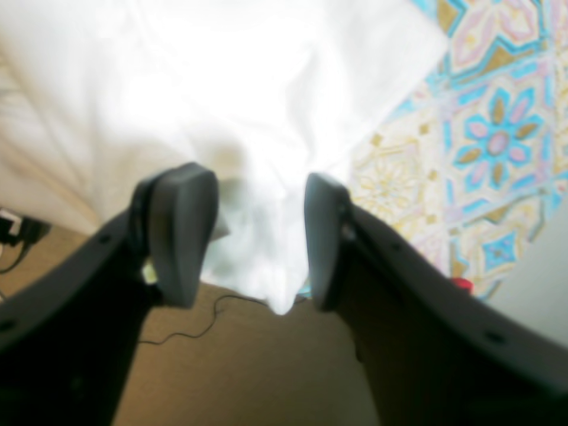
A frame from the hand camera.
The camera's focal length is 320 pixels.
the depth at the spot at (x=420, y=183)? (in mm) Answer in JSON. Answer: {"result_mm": 236}
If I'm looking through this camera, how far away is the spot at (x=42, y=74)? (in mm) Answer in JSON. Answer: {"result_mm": 129}
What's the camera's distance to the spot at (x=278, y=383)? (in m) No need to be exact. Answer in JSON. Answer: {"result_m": 1.22}
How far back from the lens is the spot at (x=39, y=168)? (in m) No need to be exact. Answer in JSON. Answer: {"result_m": 0.14}
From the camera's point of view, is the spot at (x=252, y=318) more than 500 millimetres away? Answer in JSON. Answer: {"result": true}
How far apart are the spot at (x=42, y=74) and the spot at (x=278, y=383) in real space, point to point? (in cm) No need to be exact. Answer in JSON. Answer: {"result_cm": 130}
